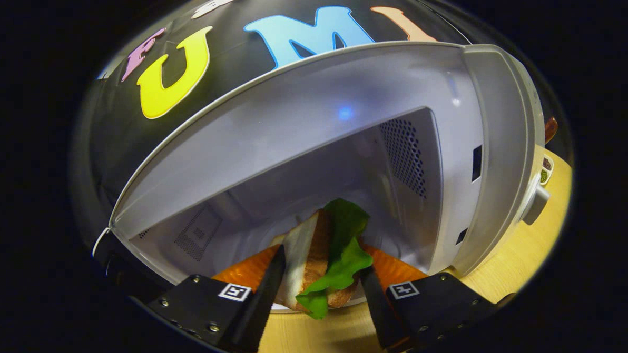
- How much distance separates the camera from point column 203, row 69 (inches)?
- 10 inches.
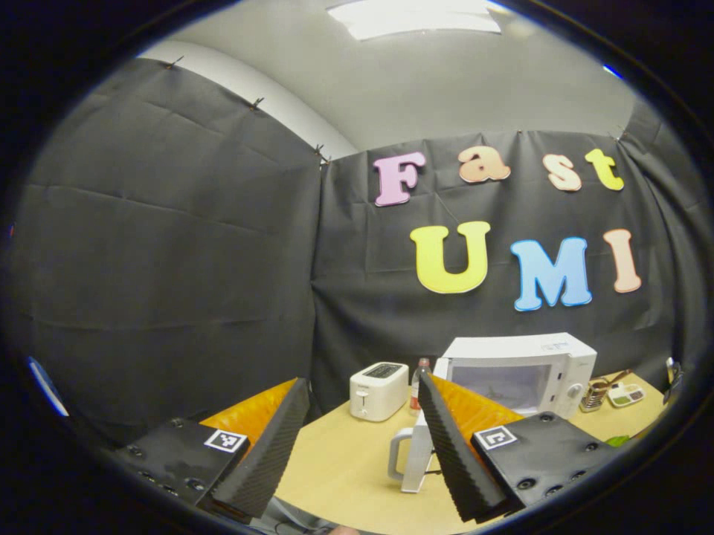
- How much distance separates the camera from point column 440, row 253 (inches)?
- 38 inches.
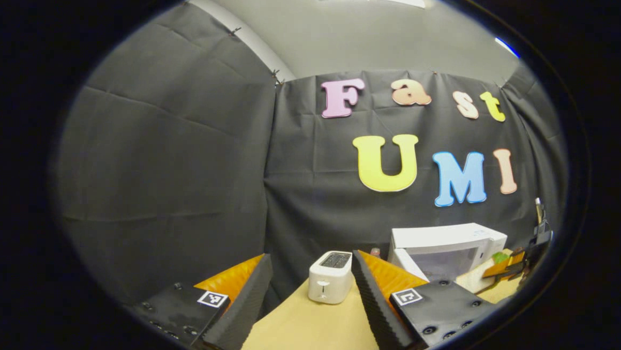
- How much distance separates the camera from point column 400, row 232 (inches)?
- 23 inches.
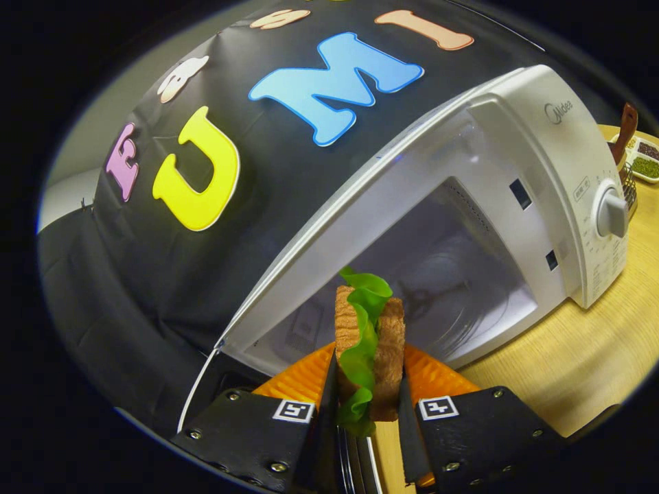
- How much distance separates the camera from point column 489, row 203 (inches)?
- 4 inches.
